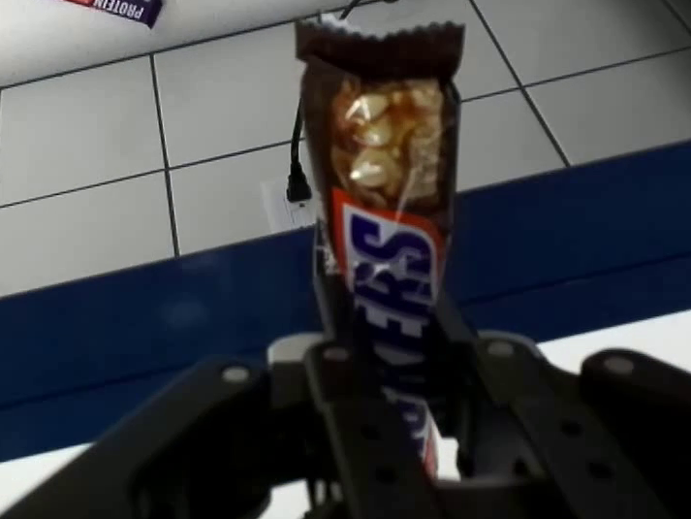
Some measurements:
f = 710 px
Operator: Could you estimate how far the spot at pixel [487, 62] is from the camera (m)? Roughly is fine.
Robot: Looks like 0.84 metres.
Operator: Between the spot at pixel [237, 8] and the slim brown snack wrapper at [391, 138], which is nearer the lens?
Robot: The slim brown snack wrapper at [391, 138] sits closer.
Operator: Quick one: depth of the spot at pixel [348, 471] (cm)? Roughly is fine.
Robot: Roughly 9 centimetres.
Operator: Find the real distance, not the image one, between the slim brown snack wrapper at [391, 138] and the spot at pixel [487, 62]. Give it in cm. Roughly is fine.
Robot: About 75 centimetres.
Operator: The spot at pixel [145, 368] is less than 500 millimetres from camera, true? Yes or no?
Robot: yes
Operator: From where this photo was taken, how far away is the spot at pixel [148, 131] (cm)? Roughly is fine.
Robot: Maybe 81 centimetres.
